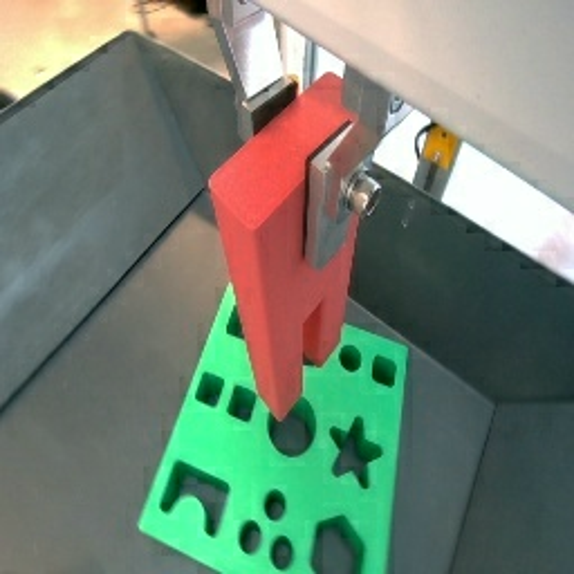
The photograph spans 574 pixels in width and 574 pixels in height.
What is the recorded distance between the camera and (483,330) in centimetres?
40.8

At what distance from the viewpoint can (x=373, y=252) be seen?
453 millimetres

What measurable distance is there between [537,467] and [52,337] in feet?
1.908

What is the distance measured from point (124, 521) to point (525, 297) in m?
0.467

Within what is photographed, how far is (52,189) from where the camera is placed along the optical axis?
46.2 cm

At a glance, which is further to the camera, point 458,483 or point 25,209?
point 25,209

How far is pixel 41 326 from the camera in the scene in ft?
1.478

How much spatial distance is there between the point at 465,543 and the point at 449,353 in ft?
0.535

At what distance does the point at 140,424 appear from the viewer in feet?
1.391

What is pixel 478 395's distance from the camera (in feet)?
1.452

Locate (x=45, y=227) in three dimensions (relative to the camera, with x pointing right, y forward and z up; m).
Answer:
(-0.309, 0.457, 0.059)

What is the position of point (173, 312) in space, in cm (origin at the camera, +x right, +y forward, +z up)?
(-15.0, 49.2, -2.7)

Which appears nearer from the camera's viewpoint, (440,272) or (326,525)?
(326,525)

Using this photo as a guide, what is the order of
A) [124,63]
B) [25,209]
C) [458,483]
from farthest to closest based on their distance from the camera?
[124,63]
[25,209]
[458,483]

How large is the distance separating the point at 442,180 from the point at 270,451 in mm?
323

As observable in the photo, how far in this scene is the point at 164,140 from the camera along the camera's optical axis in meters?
0.552

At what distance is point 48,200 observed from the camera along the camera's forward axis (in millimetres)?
459

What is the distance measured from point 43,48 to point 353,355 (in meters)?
0.880

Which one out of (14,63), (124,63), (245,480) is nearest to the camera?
(245,480)

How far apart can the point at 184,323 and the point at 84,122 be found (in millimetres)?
255

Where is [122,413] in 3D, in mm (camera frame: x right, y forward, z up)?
(-196, 430, -118)

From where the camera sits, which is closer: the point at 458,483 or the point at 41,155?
the point at 458,483

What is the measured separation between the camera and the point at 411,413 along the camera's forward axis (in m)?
0.432
